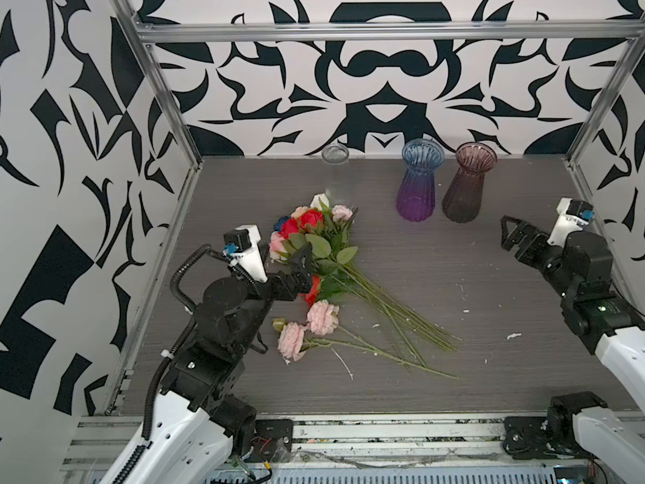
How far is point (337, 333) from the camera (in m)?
0.87
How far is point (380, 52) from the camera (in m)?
1.03
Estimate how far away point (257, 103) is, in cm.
115.3
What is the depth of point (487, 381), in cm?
82.9
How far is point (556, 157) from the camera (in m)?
1.27
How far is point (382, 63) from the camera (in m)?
1.05
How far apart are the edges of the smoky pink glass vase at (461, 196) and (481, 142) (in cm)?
14.2
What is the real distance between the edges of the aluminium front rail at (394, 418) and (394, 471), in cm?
8.7
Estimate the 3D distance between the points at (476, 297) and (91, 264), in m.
0.85
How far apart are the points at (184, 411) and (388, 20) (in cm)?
87.7
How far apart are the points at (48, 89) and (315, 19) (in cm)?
56.1
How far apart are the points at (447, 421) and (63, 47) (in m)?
1.02
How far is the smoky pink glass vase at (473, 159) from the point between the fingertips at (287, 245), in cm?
52.1
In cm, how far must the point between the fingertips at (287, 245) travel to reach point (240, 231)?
12.9
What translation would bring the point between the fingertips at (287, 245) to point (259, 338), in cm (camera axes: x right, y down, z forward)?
-3.4, 14.9, -6.6
